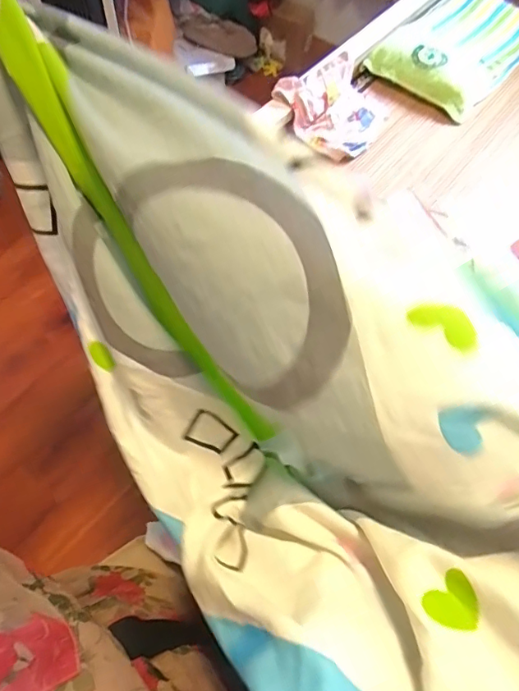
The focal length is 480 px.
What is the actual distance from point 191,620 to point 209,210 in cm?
40.1

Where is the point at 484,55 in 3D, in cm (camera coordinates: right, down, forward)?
(52.8, -67.9, 122.8)

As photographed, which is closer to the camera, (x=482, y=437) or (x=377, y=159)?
(x=482, y=437)

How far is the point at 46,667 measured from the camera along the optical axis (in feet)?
0.769

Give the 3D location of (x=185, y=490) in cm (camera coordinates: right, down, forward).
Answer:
(-7.1, 13.9, 44.5)

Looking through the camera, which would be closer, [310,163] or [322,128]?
[310,163]

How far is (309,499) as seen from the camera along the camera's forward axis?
364 millimetres

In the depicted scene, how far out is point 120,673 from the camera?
0.873 feet

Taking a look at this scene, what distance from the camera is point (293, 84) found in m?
1.037

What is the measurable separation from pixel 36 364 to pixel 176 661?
3.416 ft

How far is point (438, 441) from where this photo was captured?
272 mm

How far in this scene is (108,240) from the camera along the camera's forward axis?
1.327 feet

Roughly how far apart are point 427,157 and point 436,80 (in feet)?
0.717

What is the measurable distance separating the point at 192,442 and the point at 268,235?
0.247 meters

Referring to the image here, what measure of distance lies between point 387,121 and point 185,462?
976 mm

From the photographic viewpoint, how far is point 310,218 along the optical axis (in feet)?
0.992

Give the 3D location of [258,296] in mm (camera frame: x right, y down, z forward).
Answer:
(-2, -29, 303)

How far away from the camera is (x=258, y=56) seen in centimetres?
191.3

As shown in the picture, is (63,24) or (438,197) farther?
(438,197)

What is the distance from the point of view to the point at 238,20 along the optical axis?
5.995 feet

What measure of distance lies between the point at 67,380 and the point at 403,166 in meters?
0.942

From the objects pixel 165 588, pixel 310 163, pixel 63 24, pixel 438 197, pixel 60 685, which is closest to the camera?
pixel 60 685

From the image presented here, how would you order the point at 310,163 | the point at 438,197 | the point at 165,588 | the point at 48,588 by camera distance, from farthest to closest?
the point at 438,197 → the point at 165,588 → the point at 310,163 → the point at 48,588
